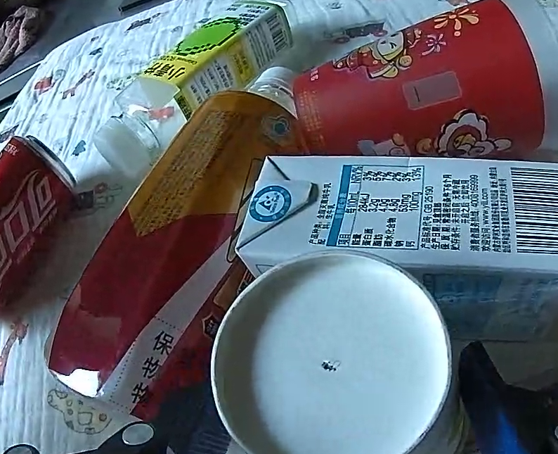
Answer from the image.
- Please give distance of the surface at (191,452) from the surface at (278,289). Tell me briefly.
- About 4.3 cm, straight-line.
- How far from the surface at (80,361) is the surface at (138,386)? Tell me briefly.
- Around 2.4 cm, point to point.
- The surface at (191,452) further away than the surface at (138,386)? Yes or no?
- no
